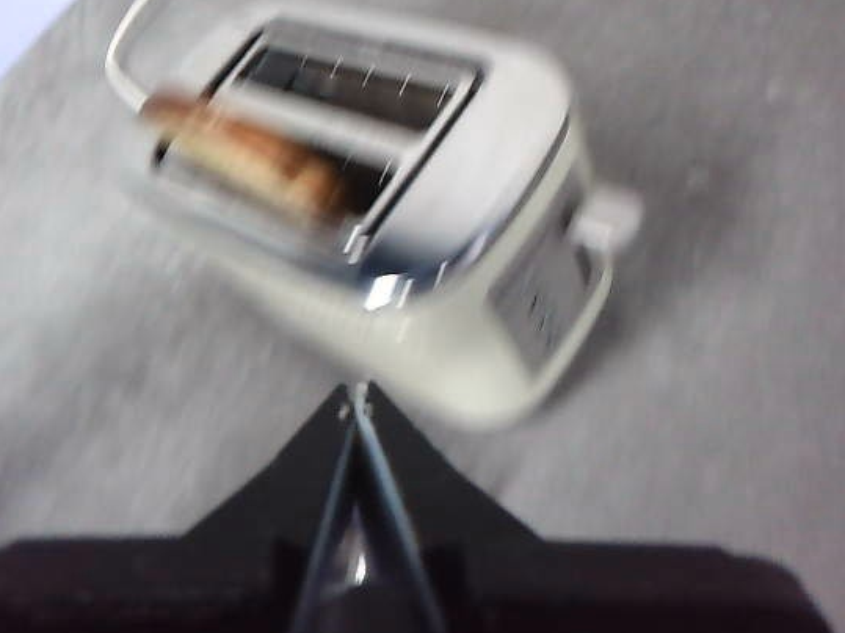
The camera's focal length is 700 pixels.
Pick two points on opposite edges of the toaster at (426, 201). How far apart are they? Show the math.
Actual size ~ 28.6 cm
Edge pixels: (168, 77), (608, 289)
Size in the image = sqrt((608 - 168)**2 + (289 - 77)**2) = 488 px
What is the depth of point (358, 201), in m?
0.321
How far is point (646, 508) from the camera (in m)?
0.373
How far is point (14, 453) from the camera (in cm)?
56.6
